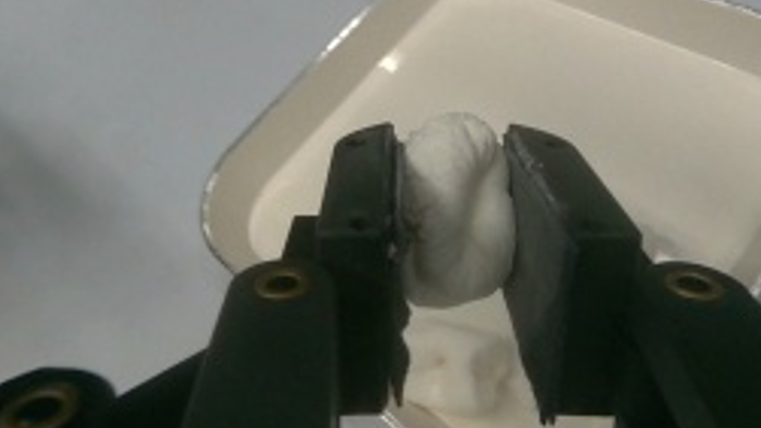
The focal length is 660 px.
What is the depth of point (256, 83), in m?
0.26
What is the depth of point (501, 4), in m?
0.24
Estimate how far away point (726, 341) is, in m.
0.06
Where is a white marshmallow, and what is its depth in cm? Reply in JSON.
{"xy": [459, 210], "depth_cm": 9.8}
